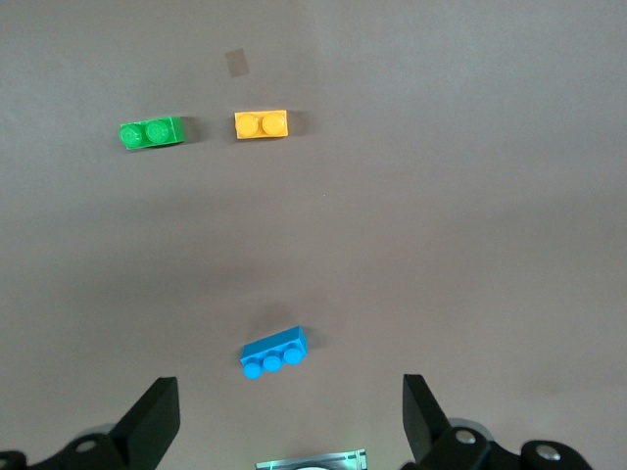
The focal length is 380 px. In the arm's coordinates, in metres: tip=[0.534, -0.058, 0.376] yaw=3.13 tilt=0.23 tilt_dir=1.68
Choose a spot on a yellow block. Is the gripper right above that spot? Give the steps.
Yellow block: at (253, 124)
Where the gripper would land: (300, 199)
Offset right in the image ≈ -0.053 m
Offset up in the image ≈ 0.102 m
Image right, in the arm's axes = (cos(yaw), sin(yaw)) = (cos(3.13), sin(3.13)) = (-1.000, 0.012)
Image up, in the arm's axes = (-sin(yaw), cos(yaw)) = (-0.012, -1.000)
Move = offset right × image right + offset up × image up = -0.053 × (-1.000, 0.012) + 0.102 × (-0.012, -1.000) = (0.052, -0.103) m
New position = tip + move = (0.534, -0.058) + (0.052, -0.103) = (0.586, -0.161) m
Distance to move = √(0.052² + (-0.103)²) = 0.115 m
Lined up (within 0.02 m)? 0.115 ≥ 0.02, so no
